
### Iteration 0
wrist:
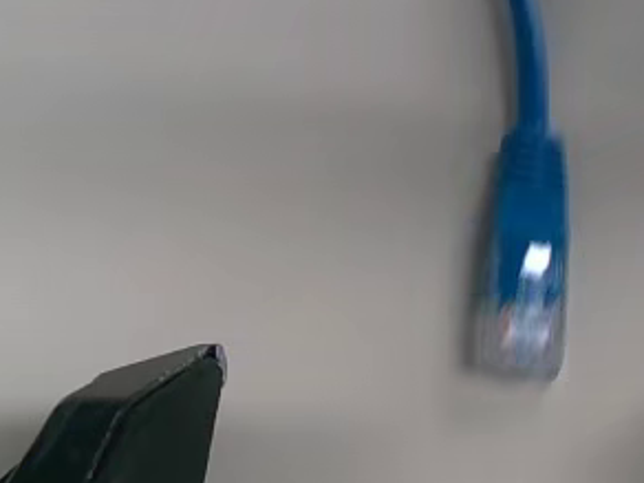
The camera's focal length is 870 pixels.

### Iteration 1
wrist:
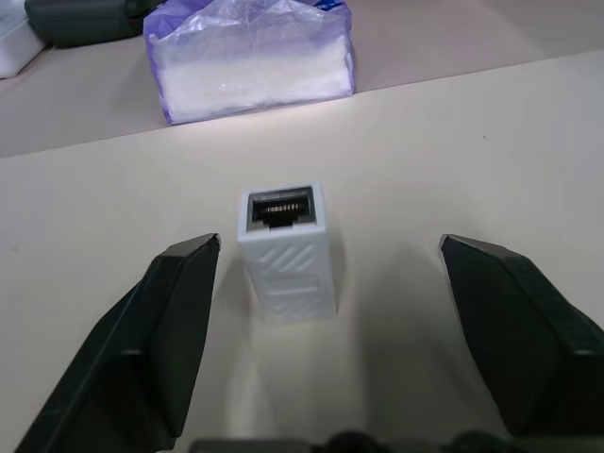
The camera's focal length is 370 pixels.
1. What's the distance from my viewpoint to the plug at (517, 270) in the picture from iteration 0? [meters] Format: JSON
{"result_m": 0.117}
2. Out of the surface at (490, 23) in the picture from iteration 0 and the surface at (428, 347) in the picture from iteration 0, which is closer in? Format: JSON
{"result": "surface at (428, 347) in the picture from iteration 0"}
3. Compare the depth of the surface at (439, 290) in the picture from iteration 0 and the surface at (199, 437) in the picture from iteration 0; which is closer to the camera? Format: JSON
{"result": "surface at (199, 437) in the picture from iteration 0"}
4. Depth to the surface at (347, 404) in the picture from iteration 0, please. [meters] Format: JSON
{"result_m": 0.117}
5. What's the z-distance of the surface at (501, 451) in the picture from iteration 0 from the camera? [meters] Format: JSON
{"result_m": 0.111}
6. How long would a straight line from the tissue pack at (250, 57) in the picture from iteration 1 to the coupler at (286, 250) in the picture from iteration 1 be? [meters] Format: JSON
{"result_m": 0.103}
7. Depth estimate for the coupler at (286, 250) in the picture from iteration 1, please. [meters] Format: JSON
{"result_m": 0.084}
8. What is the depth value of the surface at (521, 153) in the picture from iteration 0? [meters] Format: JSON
{"result_m": 0.128}
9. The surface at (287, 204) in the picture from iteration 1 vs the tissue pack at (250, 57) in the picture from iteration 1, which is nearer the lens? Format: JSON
{"result": "surface at (287, 204) in the picture from iteration 1"}
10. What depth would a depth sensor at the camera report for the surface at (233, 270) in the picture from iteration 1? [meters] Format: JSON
{"result_m": 0.110}
